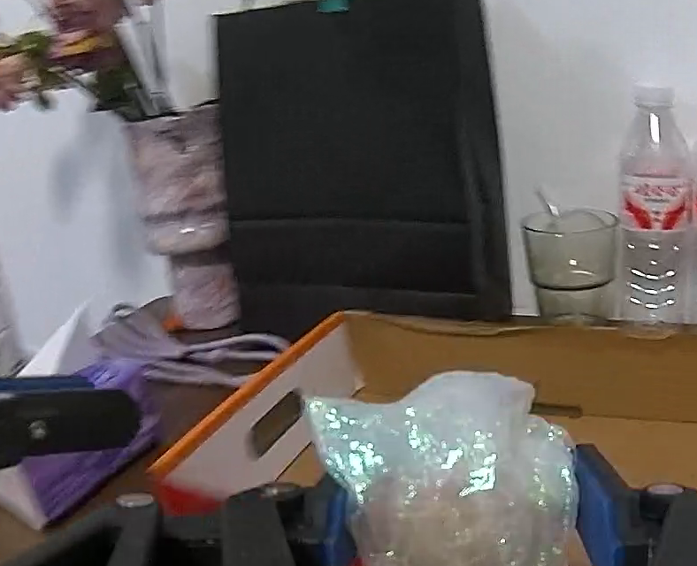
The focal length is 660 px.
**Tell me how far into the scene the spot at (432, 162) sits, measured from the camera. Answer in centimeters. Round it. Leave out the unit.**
52

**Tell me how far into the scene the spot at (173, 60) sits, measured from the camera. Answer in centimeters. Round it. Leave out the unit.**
76

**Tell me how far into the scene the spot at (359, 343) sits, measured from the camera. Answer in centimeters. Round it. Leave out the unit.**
52

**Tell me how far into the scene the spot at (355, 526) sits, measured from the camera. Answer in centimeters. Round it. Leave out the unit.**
12

